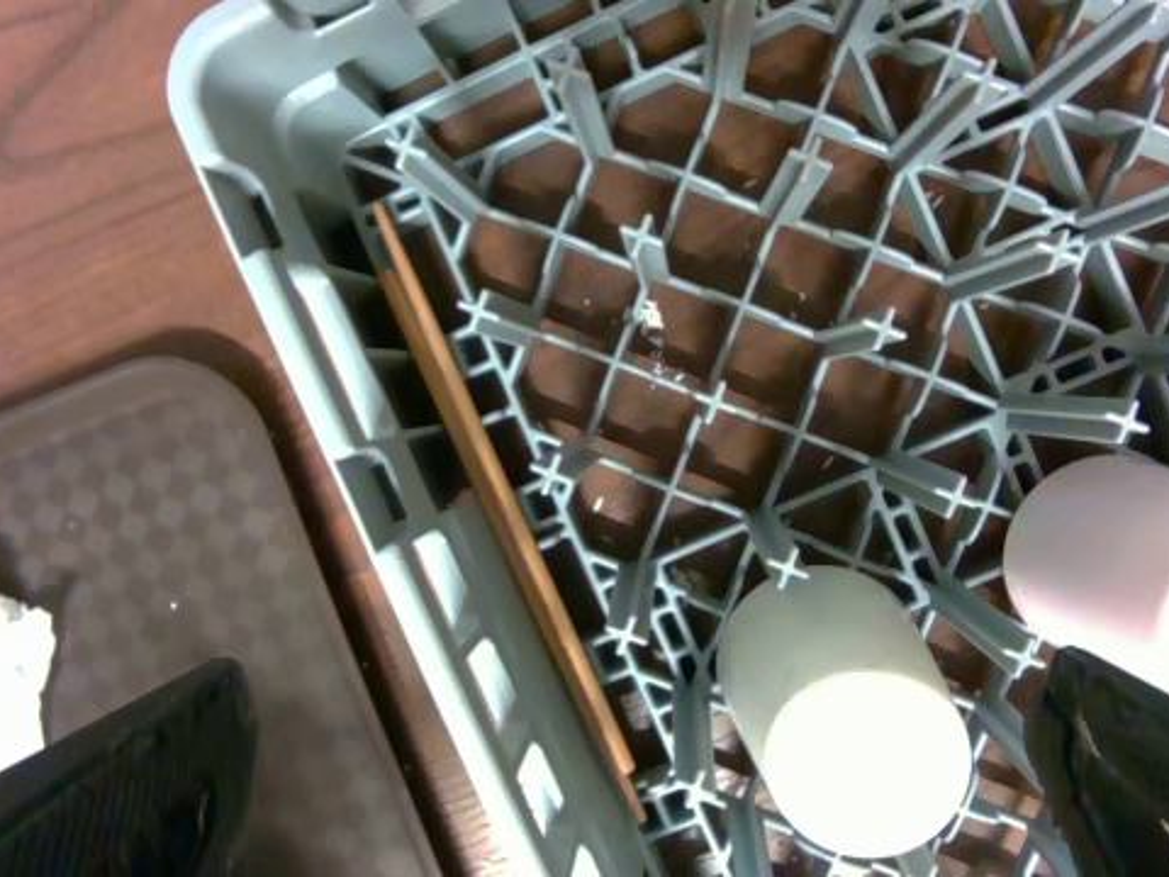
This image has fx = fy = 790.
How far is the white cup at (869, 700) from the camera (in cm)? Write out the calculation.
True size: about 6.0 cm
Edges: (754, 759), (936, 667)
Size in the image = sqrt((936 - 754)^2 + (759 - 667)^2) = 204 px
Depth = focal length * true size / size in the image = 790 * 6.0 / 204 = 23.2 cm
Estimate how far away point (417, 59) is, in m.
0.292
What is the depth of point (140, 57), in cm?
33.4
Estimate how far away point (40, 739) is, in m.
0.346
